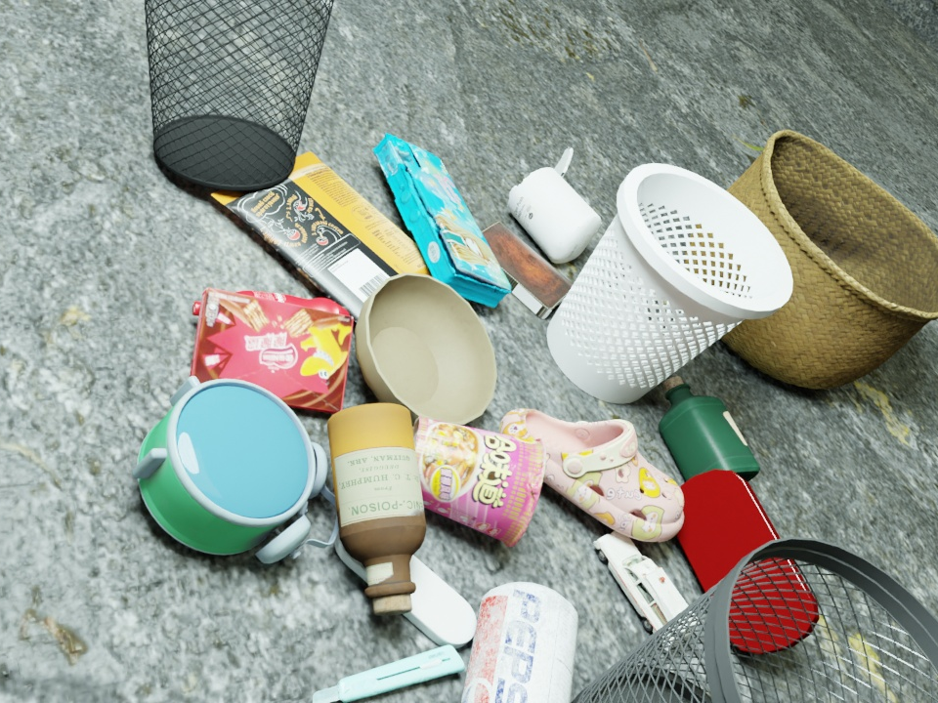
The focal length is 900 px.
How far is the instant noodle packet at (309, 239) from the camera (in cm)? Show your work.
Edge pixels: (212, 192), (358, 316)
Real span across the line of sight ≈ 19.8 cm
Span in pixels = sqrt((358 - 212)^2 + (316 - 192)^2) = 192 px
Depth = focal length * real span / span in pixels = 900 * 19.8 / 192 = 92.8 cm
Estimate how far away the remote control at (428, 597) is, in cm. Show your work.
Edge pixels: (337, 539), (460, 646)
Real span across the line of sight ≈ 13.1 cm
Span in pixels = sqrt((460 - 337)^2 + (646 - 539)^2) = 163 px
Depth = focal length * real span / span in pixels = 900 * 13.1 / 163 = 72.3 cm
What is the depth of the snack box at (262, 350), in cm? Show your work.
Edge pixels: (194, 349), (351, 349)
Real span across the line of sight ≈ 13.6 cm
Span in pixels = 351 - 194 = 157 px
Depth = focal length * real span / span in pixels = 900 * 13.6 / 157 = 78.0 cm
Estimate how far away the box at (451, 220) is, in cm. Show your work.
Edge pixels: (392, 134), (487, 307)
Real span across the line of sight ≈ 21.7 cm
Span in pixels = sqrt((487 - 392)^2 + (307 - 134)^2) = 197 px
Depth = focal length * real span / span in pixels = 900 * 21.7 / 197 = 99.1 cm
